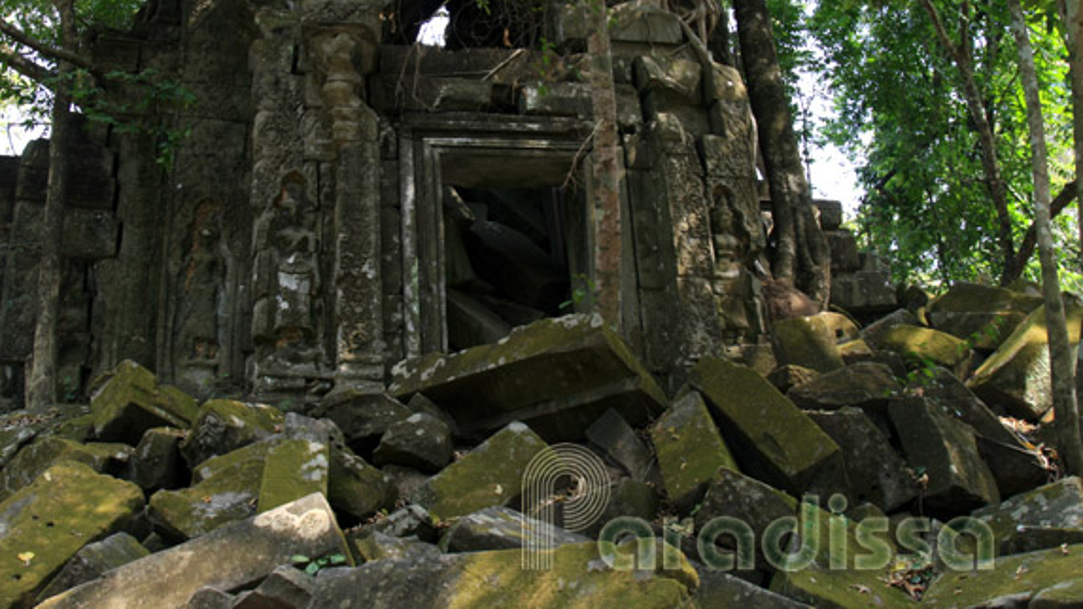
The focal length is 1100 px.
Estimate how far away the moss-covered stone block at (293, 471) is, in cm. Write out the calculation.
Edge pixels: (286, 439), (286, 504)
Actual size ≈ 26.3 cm
Apparent size = 504 - 439 = 65 px
Depth = focal length · actual size / apparent size = 1100 · 26.3 / 65 = 445.1 cm
